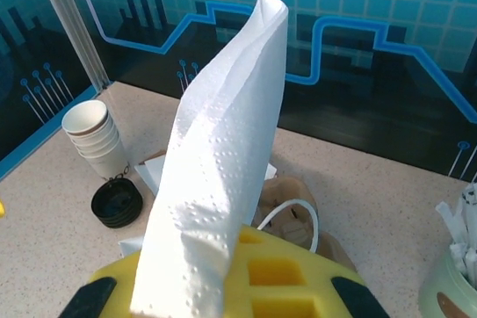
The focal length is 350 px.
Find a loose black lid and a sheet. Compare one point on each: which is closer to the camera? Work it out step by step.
Loose black lid: at (117, 205), depth ≈ 67.3 cm
Sheet: at (225, 144), depth ≈ 7.5 cm
Comparison: 7.5 < 67.3
Closer: sheet
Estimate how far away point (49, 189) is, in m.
0.77
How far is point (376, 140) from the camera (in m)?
0.68
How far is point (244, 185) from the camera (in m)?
0.07
